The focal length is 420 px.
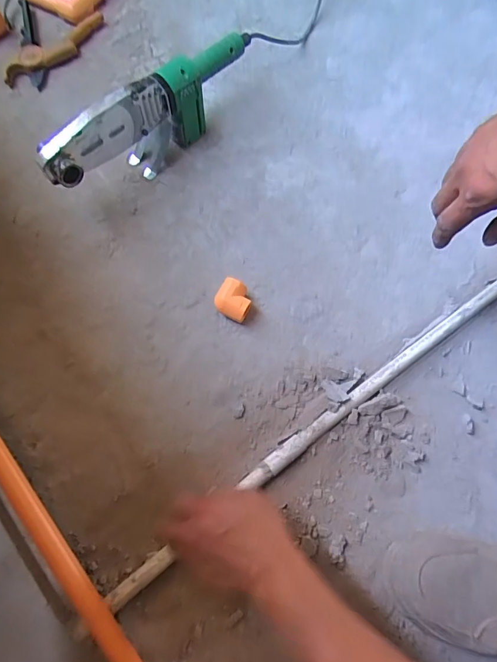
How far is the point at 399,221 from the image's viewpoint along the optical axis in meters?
0.649

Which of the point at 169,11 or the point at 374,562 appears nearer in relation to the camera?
the point at 374,562

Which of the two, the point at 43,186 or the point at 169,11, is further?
the point at 169,11

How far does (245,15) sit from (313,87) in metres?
0.222

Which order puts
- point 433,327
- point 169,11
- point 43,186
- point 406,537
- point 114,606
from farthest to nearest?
point 169,11 > point 43,186 > point 433,327 > point 406,537 > point 114,606

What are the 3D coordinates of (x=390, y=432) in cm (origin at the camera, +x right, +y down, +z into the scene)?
(18.6, 13.4, 54.8)

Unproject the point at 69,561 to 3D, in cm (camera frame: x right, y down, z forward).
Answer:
(-19.6, 25.2, 45.5)

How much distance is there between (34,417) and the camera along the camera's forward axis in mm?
565

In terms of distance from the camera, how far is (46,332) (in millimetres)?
606

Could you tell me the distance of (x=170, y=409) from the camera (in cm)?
56.8

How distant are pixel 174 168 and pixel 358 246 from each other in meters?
0.324

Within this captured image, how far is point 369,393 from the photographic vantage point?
553mm

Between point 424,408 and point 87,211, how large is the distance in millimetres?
581

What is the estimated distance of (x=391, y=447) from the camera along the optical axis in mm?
544

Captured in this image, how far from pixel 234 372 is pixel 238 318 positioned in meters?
0.077

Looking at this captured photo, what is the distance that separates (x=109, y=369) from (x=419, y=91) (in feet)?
2.309

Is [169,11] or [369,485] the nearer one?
[369,485]

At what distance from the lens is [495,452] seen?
0.547 meters

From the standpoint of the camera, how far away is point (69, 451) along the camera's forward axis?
54.7 centimetres

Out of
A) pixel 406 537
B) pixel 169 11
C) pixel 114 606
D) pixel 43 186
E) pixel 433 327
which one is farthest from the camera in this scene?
pixel 169 11

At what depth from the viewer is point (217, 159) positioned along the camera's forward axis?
27.00 inches

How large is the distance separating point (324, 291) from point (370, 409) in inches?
7.19

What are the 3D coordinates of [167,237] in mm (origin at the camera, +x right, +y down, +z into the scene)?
(-124, -142, 634)
